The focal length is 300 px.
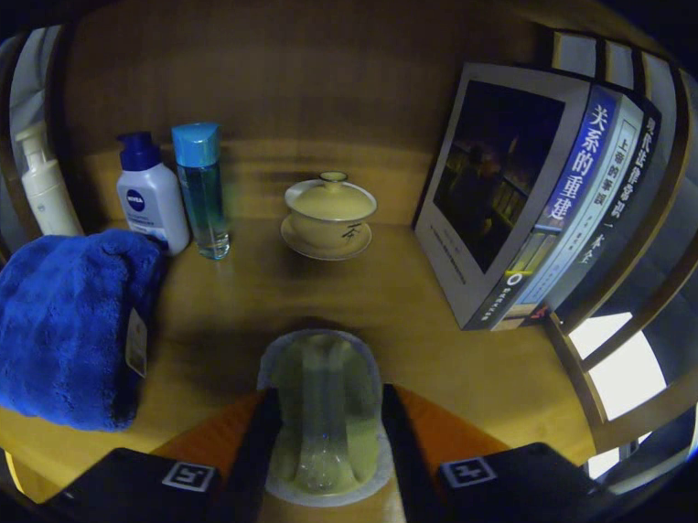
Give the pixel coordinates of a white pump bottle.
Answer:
(43,183)

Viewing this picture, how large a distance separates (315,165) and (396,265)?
0.14 m

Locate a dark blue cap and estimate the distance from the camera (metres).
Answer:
(139, 154), 0.184 metres

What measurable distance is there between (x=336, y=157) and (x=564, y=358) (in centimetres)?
30.9

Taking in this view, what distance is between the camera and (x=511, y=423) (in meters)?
0.15

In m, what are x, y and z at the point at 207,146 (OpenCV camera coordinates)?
(-0.104, -0.100, 0.186)

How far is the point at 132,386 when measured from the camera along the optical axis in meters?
0.14

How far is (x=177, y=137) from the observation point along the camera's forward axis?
17.6 cm

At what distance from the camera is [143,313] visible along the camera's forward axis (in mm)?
179

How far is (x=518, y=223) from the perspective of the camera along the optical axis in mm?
155

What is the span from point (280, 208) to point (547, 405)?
0.34 meters

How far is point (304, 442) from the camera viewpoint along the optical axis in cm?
10.4

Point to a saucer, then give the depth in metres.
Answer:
(328, 252), 0.270 metres

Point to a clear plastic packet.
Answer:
(323, 385)

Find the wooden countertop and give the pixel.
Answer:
(251,302)

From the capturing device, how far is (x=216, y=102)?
0.22 m

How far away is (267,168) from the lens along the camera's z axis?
0.28m

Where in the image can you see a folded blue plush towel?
[58, 330]

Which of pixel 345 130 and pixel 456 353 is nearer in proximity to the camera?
pixel 456 353

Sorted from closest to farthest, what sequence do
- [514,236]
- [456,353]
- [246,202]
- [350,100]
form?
1. [514,236]
2. [456,353]
3. [350,100]
4. [246,202]

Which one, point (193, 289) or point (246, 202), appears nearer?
point (193, 289)

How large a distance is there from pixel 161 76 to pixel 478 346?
1.317 ft

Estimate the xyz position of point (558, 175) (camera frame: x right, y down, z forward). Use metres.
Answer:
(0.111, -0.052, 0.118)
